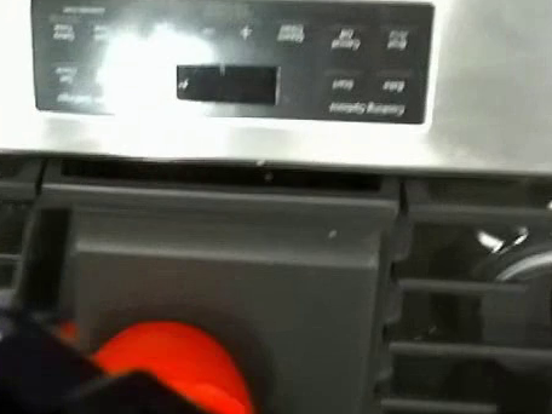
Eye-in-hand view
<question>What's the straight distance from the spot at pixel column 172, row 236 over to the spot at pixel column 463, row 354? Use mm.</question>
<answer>221</answer>
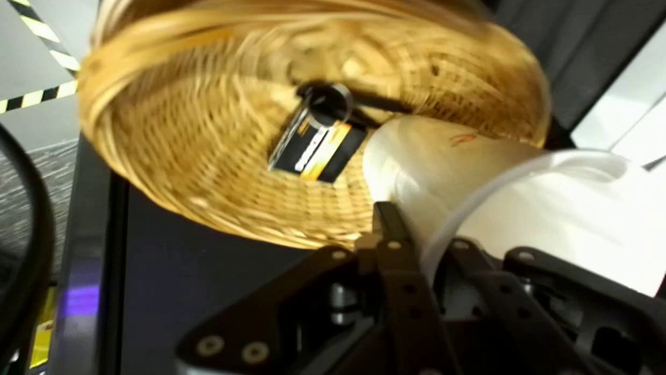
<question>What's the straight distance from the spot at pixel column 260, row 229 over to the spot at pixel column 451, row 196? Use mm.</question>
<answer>159</answer>
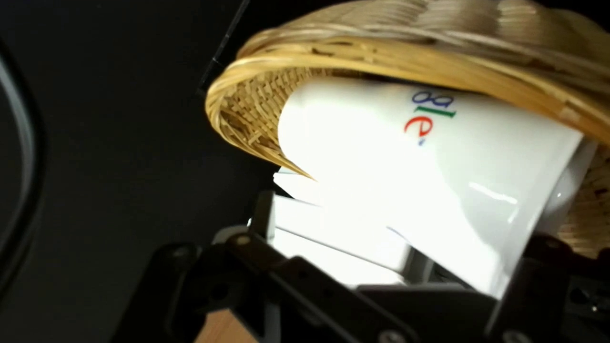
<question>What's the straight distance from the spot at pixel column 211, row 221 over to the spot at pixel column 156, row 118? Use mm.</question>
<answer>160</answer>
